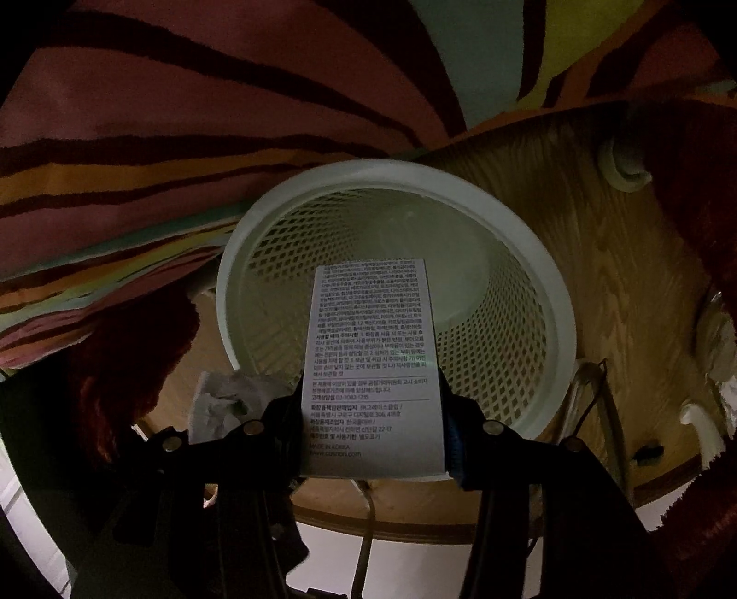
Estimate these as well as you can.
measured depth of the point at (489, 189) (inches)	12.2
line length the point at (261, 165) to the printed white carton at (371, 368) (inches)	4.0
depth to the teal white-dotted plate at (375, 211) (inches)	not visible
